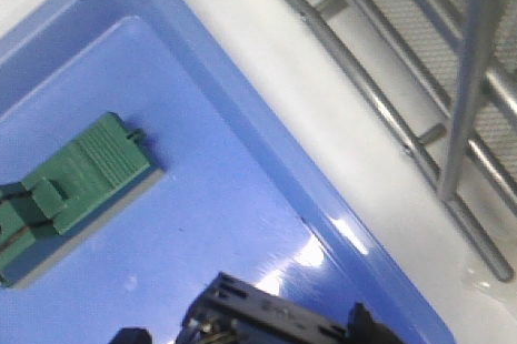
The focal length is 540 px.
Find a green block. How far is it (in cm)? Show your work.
Location: (16, 222)
Edge pixels: (37, 168), (84, 225)
Span in the image = sqrt((84 - 37)^2 + (225 - 168)^2) = 74 px
True span: about 4.3 cm
Distance = focal length * true span / span in the image = 540 * 4.3 / 74 = 31.4 cm
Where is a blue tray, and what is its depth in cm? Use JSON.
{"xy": [240, 205], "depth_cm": 33.2}
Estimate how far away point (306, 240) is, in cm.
32.5
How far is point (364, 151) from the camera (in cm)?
32.8
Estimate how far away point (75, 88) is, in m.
0.352
